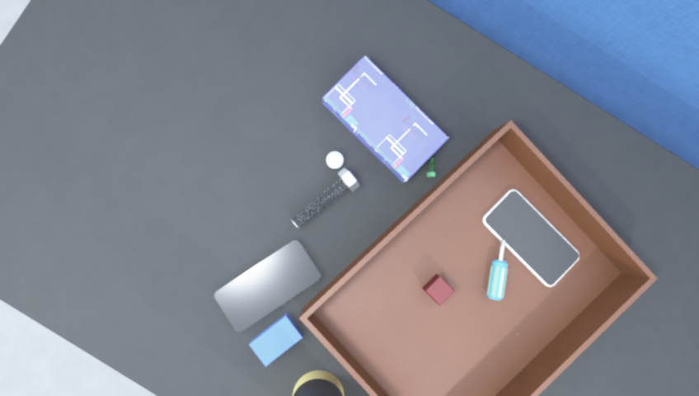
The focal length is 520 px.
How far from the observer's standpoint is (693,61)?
31.79 inches

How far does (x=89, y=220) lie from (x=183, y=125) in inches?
7.77

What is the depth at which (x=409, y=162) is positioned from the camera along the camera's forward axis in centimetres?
74.7

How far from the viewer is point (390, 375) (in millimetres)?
769

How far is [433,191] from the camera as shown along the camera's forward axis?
2.342 feet

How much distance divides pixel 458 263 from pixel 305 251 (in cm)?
23.2

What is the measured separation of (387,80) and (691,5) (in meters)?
0.427

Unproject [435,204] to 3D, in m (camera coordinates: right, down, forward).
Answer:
(0.131, 0.009, 0.782)

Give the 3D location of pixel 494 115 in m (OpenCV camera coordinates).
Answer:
(0.223, -0.128, 0.795)

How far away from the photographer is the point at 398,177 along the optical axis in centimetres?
78.0

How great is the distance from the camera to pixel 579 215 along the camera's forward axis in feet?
2.470

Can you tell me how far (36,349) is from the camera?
1615mm

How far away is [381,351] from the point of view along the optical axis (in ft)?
2.527

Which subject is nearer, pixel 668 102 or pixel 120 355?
pixel 120 355

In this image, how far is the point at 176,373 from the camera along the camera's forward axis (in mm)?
761

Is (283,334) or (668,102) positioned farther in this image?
(668,102)

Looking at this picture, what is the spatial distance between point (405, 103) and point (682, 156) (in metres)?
0.720

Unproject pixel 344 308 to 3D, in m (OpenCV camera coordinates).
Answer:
(-0.007, 0.166, 0.771)

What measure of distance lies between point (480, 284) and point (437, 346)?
0.377 ft

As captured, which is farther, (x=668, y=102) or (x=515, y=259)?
(x=668, y=102)

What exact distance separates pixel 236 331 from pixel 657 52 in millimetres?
799
